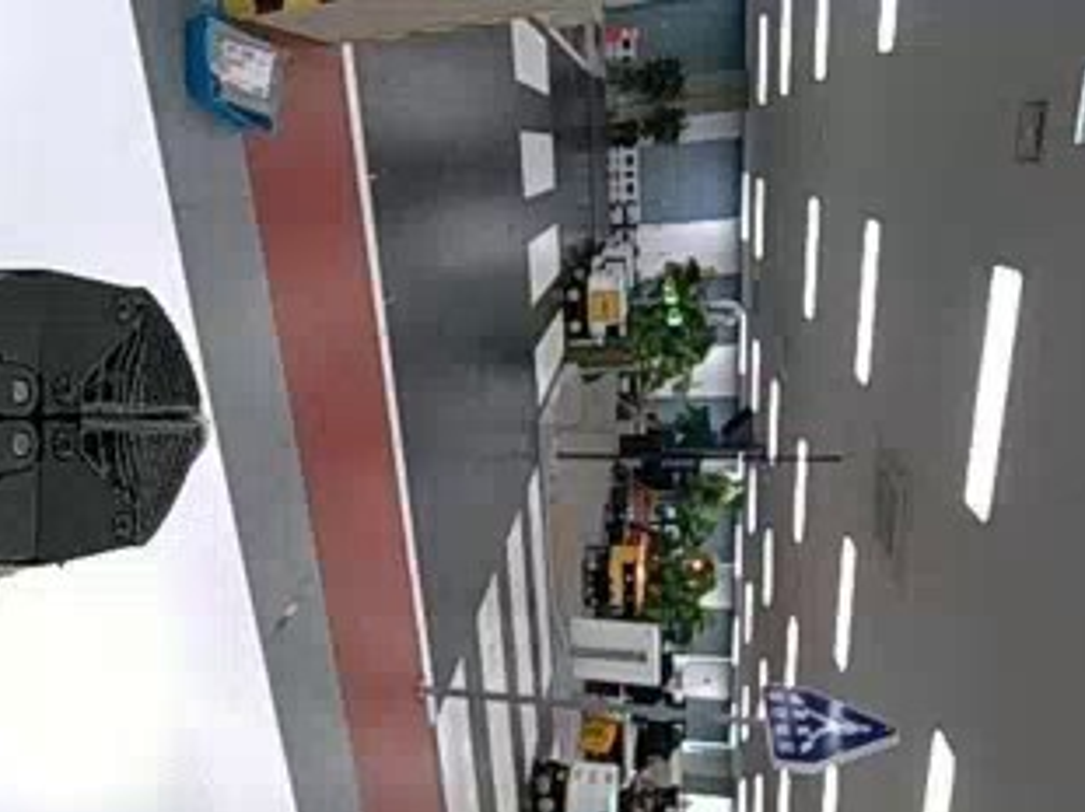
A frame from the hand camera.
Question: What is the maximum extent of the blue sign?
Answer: 47 centimetres

